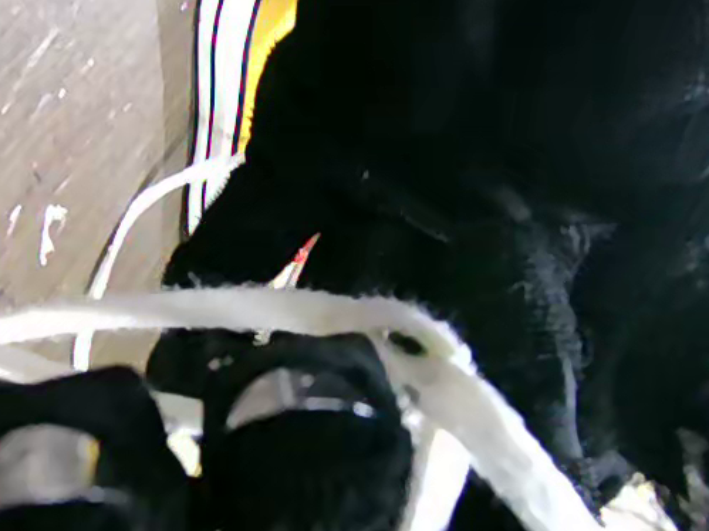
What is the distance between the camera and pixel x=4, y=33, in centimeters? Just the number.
26.8

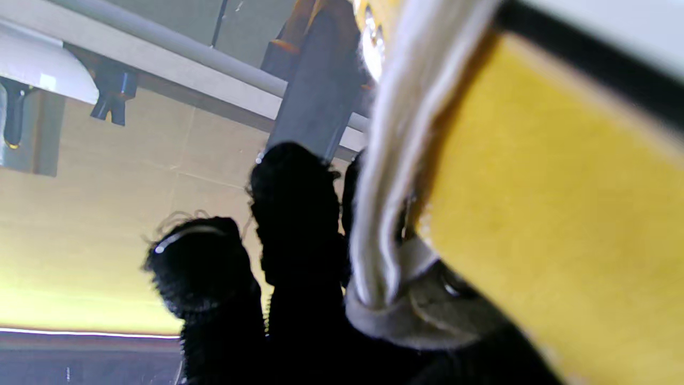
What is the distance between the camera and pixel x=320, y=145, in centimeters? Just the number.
34.9

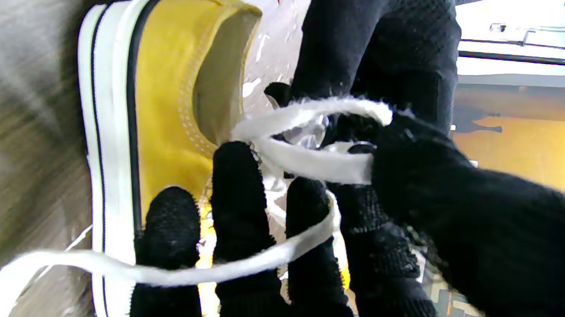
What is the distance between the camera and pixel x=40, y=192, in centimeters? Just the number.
14.3

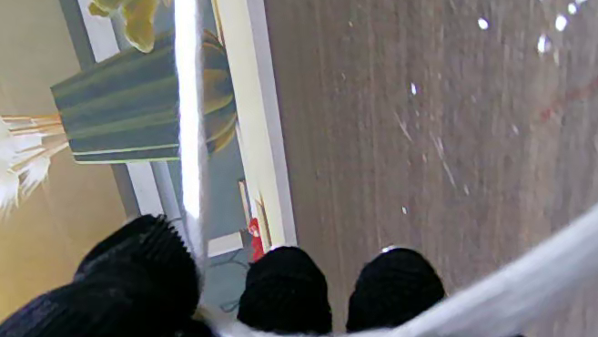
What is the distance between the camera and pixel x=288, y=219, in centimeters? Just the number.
53.1

